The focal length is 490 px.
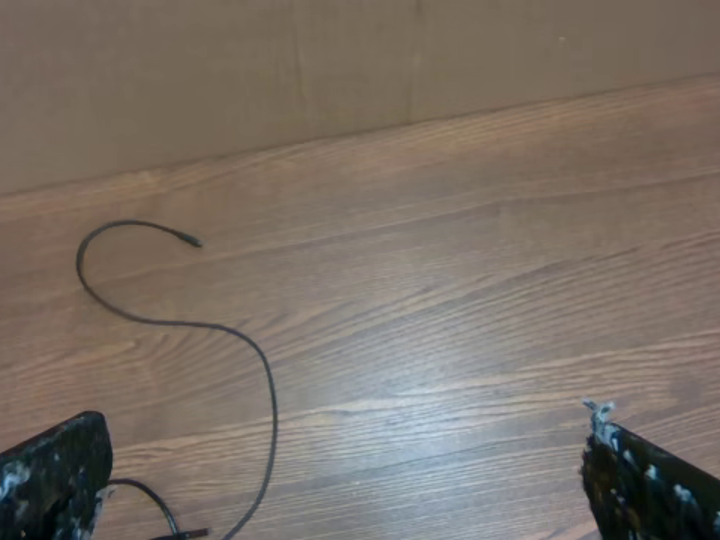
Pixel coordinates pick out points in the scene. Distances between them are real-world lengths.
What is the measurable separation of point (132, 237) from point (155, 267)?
0.060 m

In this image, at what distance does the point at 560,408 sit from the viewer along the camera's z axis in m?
0.539

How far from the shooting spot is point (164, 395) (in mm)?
555

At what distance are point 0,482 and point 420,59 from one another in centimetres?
63.8

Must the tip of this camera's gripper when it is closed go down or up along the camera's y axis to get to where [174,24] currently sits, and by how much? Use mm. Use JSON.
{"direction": "up", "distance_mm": 296}

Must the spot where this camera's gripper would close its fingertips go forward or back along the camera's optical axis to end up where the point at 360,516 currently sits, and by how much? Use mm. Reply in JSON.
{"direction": "forward", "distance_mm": 402}

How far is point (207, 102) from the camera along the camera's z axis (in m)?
0.613

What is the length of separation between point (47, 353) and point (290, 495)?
0.341 meters

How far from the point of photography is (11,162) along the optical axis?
639 millimetres

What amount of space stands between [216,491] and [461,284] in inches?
14.32

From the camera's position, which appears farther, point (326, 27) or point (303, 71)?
point (303, 71)

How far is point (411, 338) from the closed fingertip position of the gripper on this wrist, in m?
0.489

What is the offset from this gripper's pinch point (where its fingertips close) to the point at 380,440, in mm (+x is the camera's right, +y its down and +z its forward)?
(24, 151, 434)

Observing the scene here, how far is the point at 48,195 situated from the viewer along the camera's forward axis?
2.228ft

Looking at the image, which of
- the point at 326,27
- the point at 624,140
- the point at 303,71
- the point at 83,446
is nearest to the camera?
the point at 83,446

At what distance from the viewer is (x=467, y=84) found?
2.200ft

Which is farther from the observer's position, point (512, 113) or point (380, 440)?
point (512, 113)

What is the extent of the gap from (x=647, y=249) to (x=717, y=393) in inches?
7.27

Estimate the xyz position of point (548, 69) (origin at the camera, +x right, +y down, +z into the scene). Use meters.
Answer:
(0.260, -0.277, 0.674)

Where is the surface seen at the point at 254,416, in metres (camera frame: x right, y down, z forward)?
(-0.118, 0.163, 0.543)

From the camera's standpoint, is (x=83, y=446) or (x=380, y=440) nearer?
(x=83, y=446)

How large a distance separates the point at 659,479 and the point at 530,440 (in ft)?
1.625

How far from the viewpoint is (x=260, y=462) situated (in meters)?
0.522

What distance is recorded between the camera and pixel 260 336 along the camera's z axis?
58.3 centimetres

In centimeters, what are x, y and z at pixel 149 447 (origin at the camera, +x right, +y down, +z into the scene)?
(-23.2, 19.5, 53.0)

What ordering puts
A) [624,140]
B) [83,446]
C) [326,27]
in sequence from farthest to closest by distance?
[624,140]
[326,27]
[83,446]

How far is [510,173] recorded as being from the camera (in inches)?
26.61
